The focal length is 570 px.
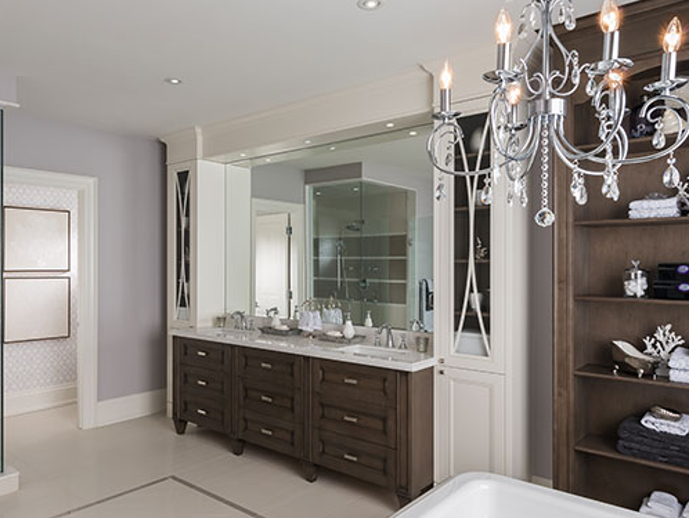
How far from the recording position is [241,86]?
377 centimetres

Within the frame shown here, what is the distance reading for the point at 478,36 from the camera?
9.82 feet

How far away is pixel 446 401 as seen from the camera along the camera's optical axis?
11.1 ft

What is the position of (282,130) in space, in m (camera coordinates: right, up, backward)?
(-0.47, 0.97, -4.27)

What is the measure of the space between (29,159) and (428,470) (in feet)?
12.5

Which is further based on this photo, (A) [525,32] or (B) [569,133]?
(B) [569,133]

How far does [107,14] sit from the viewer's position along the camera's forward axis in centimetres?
267

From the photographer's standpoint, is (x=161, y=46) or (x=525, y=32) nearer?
(x=525, y=32)

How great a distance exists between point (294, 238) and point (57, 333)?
9.53 ft

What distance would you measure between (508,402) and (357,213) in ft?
5.81

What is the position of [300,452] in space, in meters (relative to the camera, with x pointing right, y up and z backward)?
(-0.30, -1.30, -3.78)

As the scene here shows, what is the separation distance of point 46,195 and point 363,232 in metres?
3.49

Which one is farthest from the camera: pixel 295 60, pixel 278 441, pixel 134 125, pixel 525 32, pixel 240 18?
pixel 134 125

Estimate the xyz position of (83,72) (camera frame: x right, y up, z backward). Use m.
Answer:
(-1.62, 1.16, -3.45)

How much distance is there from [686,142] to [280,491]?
2.96m

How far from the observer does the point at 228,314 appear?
16.6 feet

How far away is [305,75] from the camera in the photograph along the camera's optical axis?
3563 mm

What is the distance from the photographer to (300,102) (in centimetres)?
411

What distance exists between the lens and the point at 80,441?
14.7 ft

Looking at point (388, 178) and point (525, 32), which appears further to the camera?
point (388, 178)

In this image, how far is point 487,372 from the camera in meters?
3.22

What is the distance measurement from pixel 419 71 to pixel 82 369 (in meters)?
3.71

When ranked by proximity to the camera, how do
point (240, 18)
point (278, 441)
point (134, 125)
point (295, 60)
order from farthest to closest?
point (134, 125), point (278, 441), point (295, 60), point (240, 18)
